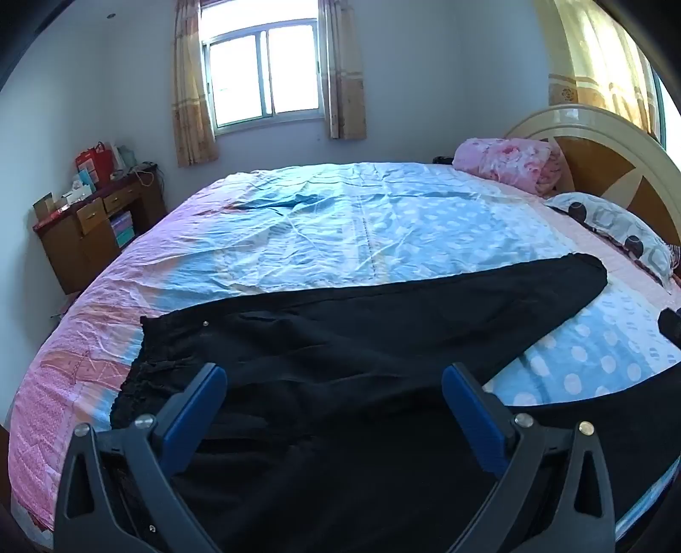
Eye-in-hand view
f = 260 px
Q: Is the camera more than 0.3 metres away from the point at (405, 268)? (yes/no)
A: yes
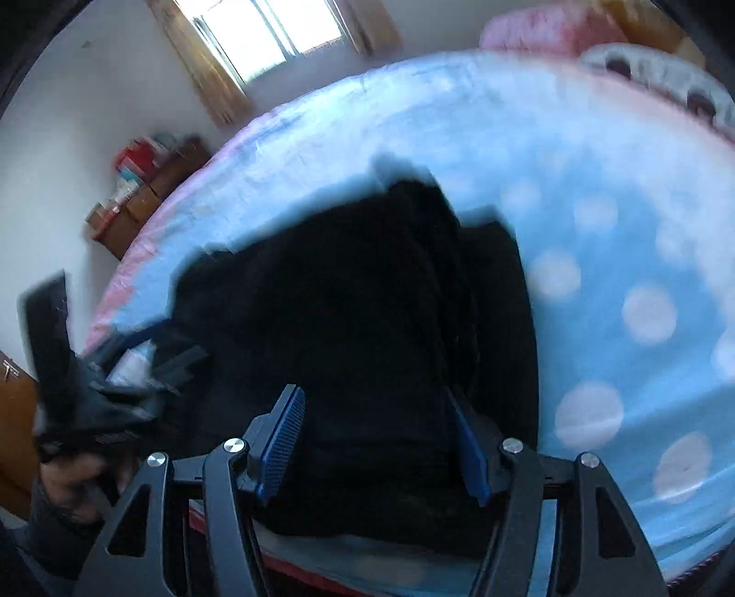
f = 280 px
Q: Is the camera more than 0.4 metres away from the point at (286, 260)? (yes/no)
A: no
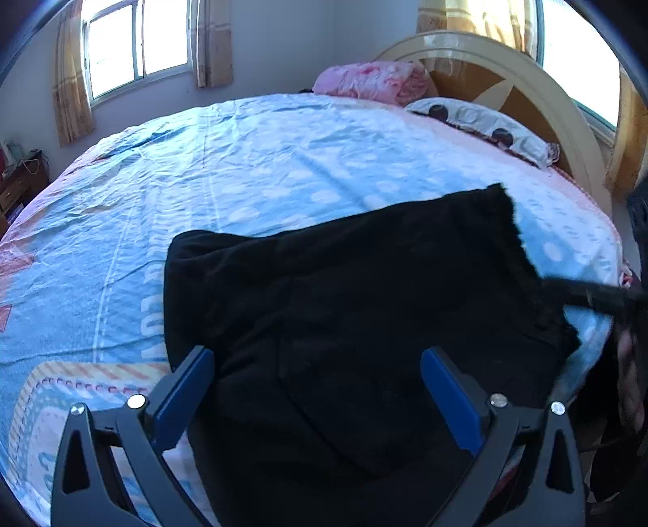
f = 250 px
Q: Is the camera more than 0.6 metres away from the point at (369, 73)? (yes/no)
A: yes
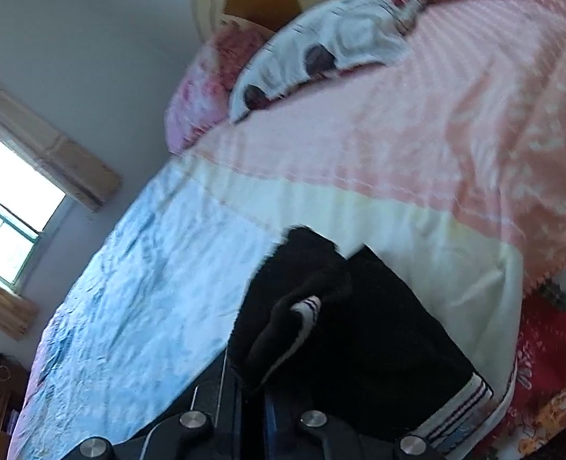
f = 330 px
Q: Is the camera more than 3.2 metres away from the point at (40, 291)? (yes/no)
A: no
